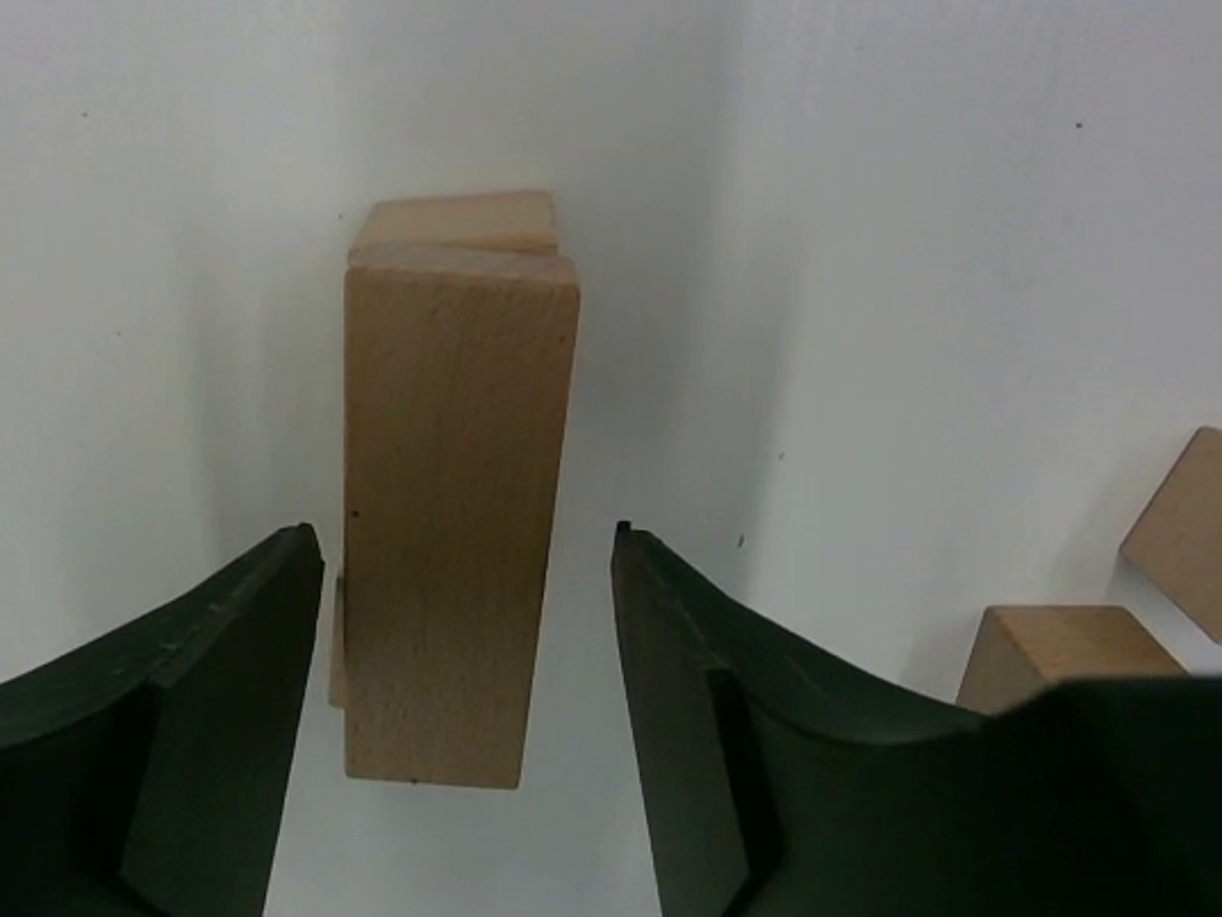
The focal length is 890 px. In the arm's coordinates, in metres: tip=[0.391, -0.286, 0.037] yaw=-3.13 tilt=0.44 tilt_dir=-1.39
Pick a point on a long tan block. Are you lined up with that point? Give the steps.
Long tan block: pixel (460, 506)
Spot straight below the gripper: (461, 548)
Error right in the picture ≈ 0.002 m
Error up in the picture ≈ 0.019 m
Picture right, in the arm's axes = (cos(yaw), sin(yaw)) = (cos(-3.13), sin(-3.13)) = (-1.000, -0.012)
Picture up, in the arm's axes = (-sin(yaw), cos(yaw)) = (0.012, -1.000)
Move = error right * picture right + error up * picture up = 0.002 * (-1.000, -0.012) + 0.019 * (0.012, -1.000) = (-0.002, -0.019) m
Goal = tip + move = (0.391, -0.286) + (-0.002, -0.019) = (0.389, -0.305) m
Distance to move = sqrt((-0.002)^2 + (-0.019)^2) = 0.019 m
Lined up (within 0.02 m)? 0.019 < 0.02, so yes
